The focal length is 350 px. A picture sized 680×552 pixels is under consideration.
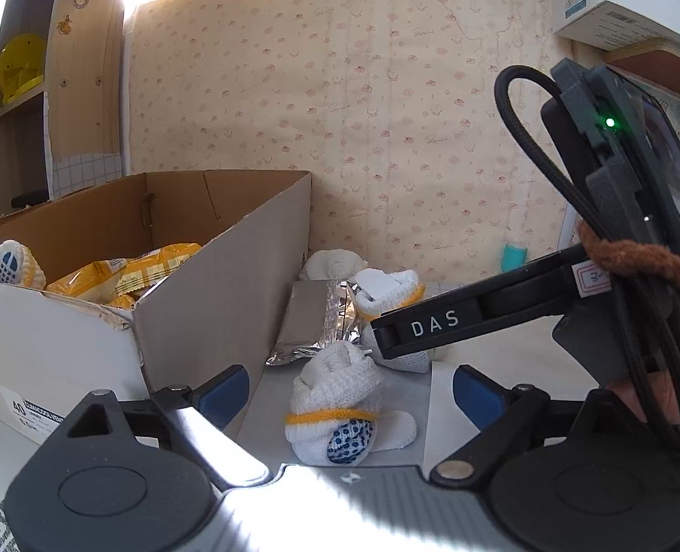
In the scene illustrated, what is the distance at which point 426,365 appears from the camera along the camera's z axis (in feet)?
0.806

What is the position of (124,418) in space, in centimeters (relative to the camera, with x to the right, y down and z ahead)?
(-5.7, 3.7, 7.5)

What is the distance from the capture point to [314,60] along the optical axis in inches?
13.08

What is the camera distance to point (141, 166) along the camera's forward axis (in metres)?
0.427

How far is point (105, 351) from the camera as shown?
0.106 metres

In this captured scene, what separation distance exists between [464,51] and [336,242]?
267 millimetres

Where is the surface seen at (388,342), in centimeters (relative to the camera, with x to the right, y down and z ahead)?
(2.2, 3.0, 15.5)

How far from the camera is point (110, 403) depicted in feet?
0.263

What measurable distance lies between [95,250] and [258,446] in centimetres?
29.9

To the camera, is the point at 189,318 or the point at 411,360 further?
the point at 411,360

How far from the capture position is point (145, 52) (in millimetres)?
357

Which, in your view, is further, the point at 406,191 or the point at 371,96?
the point at 406,191

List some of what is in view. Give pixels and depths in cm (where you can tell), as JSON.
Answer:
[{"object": "white carton", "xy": [640, 9]}, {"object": "cardboard box", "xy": [222, 265], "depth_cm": 16.5}]

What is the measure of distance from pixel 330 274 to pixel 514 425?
0.257 metres

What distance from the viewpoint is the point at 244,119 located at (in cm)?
37.5

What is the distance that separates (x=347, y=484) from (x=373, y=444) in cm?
13.9

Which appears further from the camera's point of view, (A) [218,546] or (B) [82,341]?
(B) [82,341]

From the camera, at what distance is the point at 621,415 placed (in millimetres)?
66
